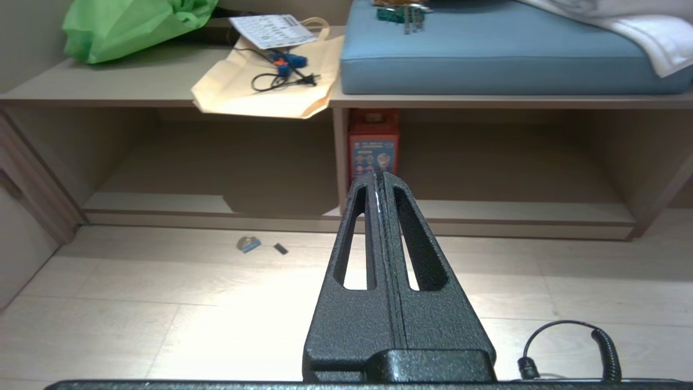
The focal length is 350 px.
Not the pixel distance, the real one: how far is the surface at (28, 208) from the surface at (284, 177)? Round it. Answer in a sentence.
=> My estimate is 69 cm.
What's the depth to the surface at (635, 262)? Round it. Tell me briefly.
=> Estimated at 93 cm.
Can you tell how far the surface at (249, 205) is from the camera? Round it. Tell me briefly.
=> Roughly 104 cm from the viewpoint.
If you measured straight from the surface at (635, 262) to the surface at (258, 137) with a ruler, what would you get? Round it. Tell me briefly.
=> Roughly 120 cm.
Tell me the distance from the viewpoint to the surface at (455, 162). Round it. Tell me briefly.
=> Roughly 114 cm.
